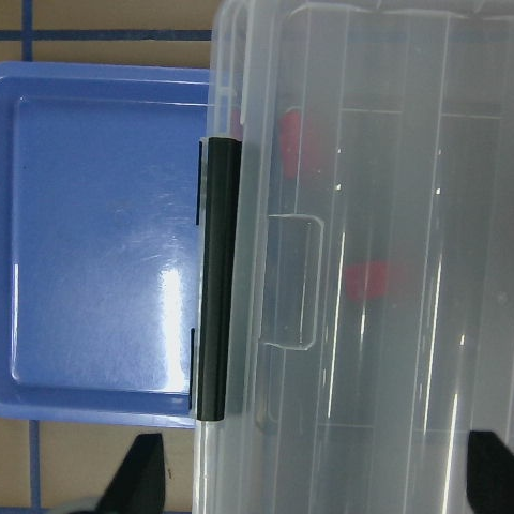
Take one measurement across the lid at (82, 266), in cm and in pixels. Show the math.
Physical size ≈ 33.3 cm
Edge pixels: (75, 420), (92, 65)
Size in pixels = √((92 - 75)² + (420 - 65)²) = 355 px
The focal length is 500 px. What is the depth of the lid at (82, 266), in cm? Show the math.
Distance = focal length · physical size / size in pixels = 500 · 33.3 / 355 = 46.9 cm
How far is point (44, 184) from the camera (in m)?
0.480
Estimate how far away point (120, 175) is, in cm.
47.8
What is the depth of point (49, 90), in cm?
46.5
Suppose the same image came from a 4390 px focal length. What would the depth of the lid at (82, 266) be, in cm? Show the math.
Distance = focal length · physical size / size in pixels = 4390 · 33.3 / 355 = 411.8 cm
